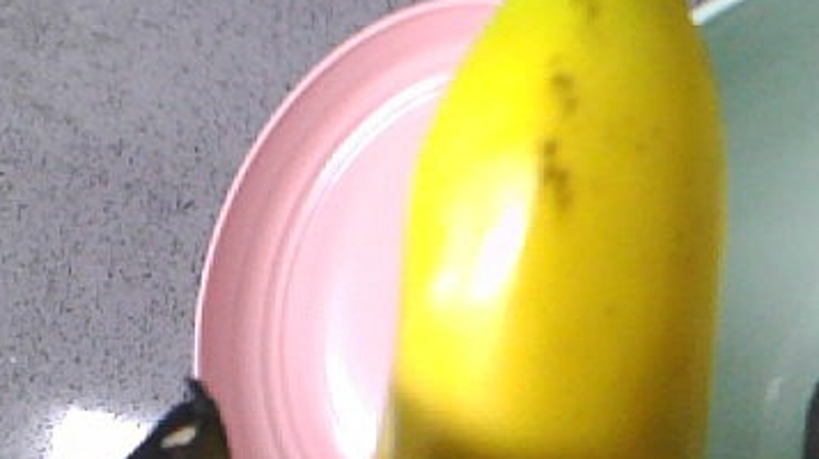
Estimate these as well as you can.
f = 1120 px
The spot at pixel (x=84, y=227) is 0.0cm above the work surface.
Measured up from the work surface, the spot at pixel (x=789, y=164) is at 5.1cm.
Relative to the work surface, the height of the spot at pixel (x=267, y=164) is 2.1cm.
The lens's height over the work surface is 28.7cm.
